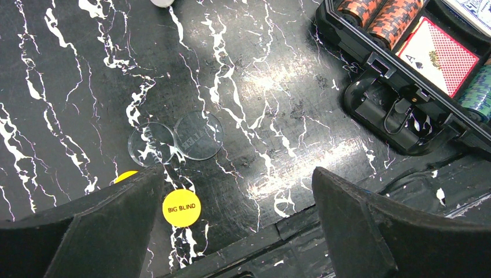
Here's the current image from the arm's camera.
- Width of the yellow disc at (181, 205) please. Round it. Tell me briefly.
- Probably around 5 cm.
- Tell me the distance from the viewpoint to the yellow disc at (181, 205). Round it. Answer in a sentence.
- The camera is 32 cm from the yellow disc at (181, 205).
